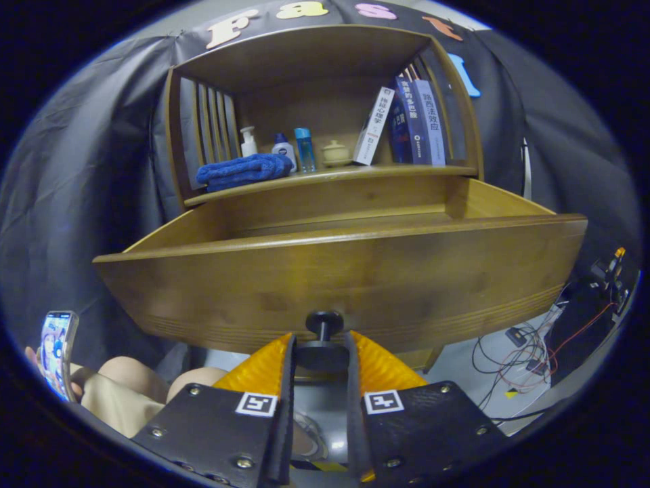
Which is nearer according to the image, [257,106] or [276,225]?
[276,225]

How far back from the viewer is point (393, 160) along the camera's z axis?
0.614m

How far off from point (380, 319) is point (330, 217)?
1.135ft

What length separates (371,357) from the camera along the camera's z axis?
105 millimetres

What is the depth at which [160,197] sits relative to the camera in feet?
2.213

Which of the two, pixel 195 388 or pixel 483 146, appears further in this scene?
pixel 483 146

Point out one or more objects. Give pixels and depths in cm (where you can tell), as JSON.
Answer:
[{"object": "countertop", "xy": [358, 173], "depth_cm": 32.1}, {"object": "little lidded jar", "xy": [335, 153], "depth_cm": 53.2}, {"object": "wooden drawer", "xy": [351, 285], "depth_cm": 14.0}, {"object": "hand-held phone", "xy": [57, 349]}, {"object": "folded blue towel", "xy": [243, 169], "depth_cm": 37.9}]

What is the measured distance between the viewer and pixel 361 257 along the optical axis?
13.3 centimetres

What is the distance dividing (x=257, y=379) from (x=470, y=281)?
0.515ft

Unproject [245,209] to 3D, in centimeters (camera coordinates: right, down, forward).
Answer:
(-17.9, -9.2, 47.4)

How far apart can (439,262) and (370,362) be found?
8.4 cm

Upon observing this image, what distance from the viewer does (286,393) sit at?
72mm

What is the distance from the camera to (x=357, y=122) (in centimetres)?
58.5

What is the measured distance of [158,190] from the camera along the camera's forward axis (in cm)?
65.7

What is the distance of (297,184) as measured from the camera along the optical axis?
338mm

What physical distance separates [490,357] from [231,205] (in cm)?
115.5

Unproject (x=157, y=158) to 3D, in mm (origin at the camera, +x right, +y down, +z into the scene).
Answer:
(-644, -388, 608)

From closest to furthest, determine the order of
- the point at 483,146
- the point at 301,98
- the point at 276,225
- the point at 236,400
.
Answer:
the point at 236,400 → the point at 276,225 → the point at 301,98 → the point at 483,146
